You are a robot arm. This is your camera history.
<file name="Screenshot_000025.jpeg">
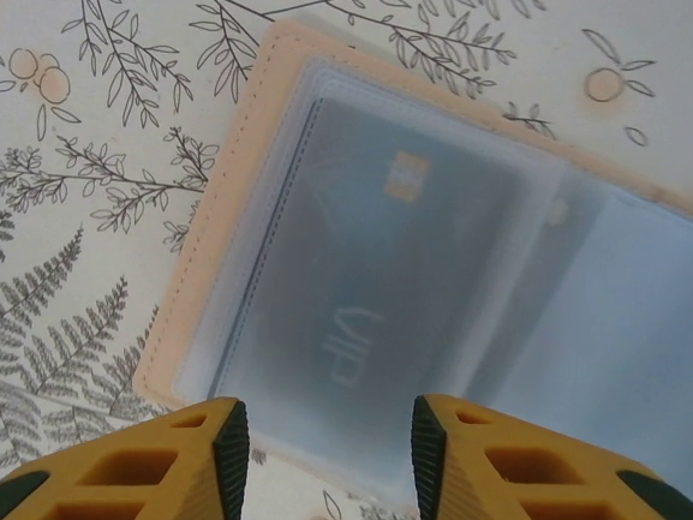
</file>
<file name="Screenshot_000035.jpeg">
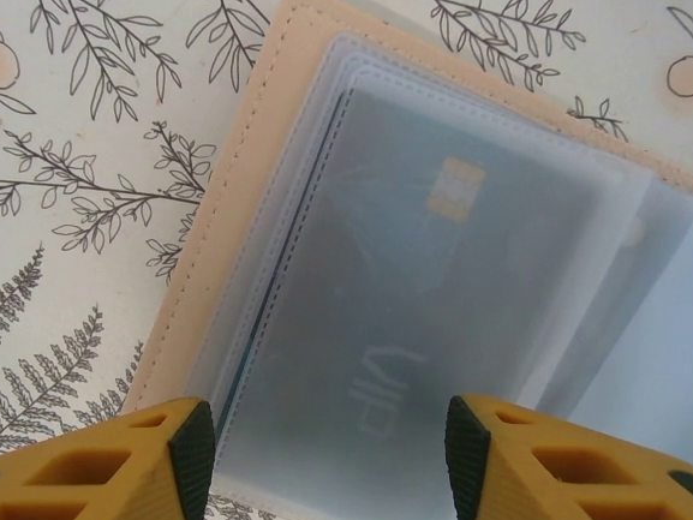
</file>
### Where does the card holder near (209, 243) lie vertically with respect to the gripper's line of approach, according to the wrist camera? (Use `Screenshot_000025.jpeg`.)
1.6 cm up

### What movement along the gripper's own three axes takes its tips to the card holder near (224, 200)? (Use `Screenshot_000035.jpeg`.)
2.3 cm to the left, 3.6 cm up and 2.6 cm forward

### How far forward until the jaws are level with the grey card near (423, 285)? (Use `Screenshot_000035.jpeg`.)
1.6 cm

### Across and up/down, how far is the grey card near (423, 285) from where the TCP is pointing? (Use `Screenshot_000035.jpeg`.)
1.9 cm to the right and 2.1 cm up

